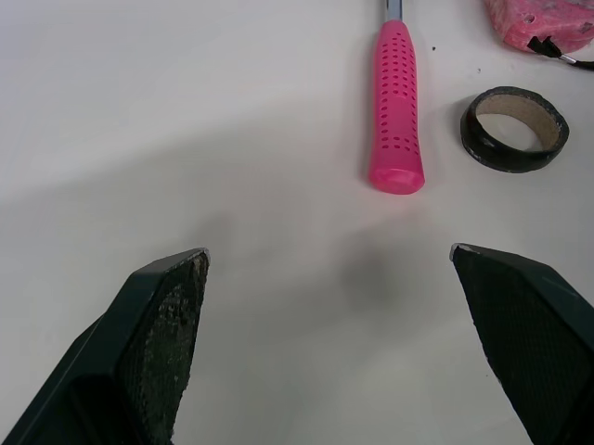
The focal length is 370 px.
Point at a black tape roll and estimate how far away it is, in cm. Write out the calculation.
Location: (521, 104)
Opposite edges: (473, 101), (551, 160)
Size in the image = √((551 − 473)² + (160 − 101)²) = 98 px
Actual size ≈ 3.9 cm
Depth = focal length × actual size / size in the image = 370 × 3.9 / 98 = 14.7 cm
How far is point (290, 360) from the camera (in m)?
0.114
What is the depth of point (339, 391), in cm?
11.0
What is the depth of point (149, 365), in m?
0.064
